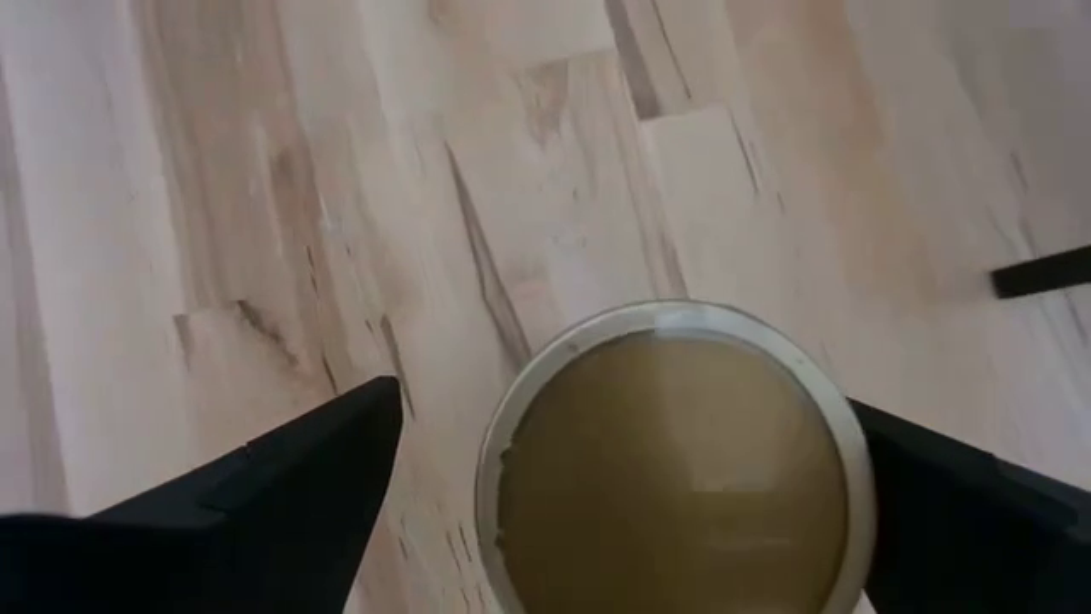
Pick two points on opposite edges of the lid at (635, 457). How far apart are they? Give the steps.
Real span ≈ 5.6 cm
Endpoints: (479, 457), (868, 457)
Apparent span = 868 − 479 = 389 px
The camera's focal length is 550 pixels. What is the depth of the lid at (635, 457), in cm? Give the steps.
Depth = focal length × real span ÷ apparent span = 550 × 5.6 ÷ 389 = 7.9 cm
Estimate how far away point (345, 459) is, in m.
0.082
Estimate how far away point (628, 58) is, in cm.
20.5
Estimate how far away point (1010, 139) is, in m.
0.204
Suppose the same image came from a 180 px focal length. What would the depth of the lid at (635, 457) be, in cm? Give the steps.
Depth = focal length × real span ÷ apparent span = 180 × 5.6 ÷ 389 = 2.6 cm
